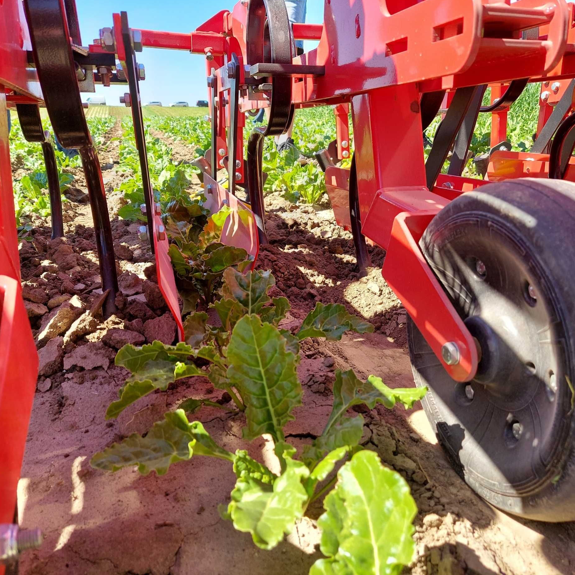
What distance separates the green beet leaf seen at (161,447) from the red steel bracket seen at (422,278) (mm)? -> It's about 308 millimetres.
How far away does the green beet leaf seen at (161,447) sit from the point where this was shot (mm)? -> The depth is 634 millimetres.
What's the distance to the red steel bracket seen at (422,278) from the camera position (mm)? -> Around 691 millimetres.
